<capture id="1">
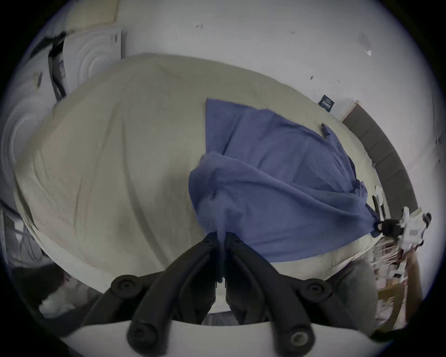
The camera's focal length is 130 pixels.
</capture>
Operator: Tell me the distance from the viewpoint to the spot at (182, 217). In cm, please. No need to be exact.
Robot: 16 centimeters
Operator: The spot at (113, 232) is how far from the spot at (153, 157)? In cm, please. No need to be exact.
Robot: 12 centimeters
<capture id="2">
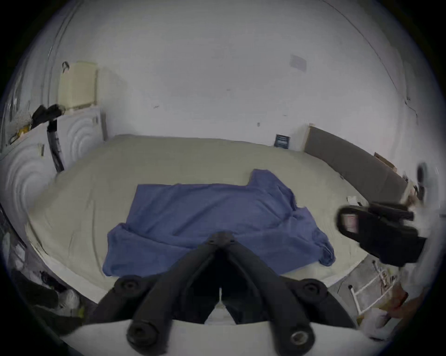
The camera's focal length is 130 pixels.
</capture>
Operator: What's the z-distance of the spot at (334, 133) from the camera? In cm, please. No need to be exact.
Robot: 130 centimeters
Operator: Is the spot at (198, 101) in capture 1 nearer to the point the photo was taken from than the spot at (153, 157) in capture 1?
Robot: nope
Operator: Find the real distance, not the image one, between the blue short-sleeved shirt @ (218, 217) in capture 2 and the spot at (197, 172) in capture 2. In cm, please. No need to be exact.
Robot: 26 centimeters
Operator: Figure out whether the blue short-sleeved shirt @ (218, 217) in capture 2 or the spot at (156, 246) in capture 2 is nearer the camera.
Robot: the spot at (156, 246) in capture 2
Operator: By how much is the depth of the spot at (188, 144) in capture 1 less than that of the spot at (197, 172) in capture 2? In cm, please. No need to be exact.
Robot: 36 centimeters
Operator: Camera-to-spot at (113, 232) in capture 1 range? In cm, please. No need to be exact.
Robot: 12 centimeters
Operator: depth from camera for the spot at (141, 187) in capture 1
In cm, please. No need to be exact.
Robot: 16 centimeters
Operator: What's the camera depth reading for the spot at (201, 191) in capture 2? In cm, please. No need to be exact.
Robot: 45 centimeters
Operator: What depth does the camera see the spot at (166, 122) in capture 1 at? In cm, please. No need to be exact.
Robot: 22 centimeters
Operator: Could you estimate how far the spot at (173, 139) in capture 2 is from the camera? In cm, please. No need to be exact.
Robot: 99 centimeters
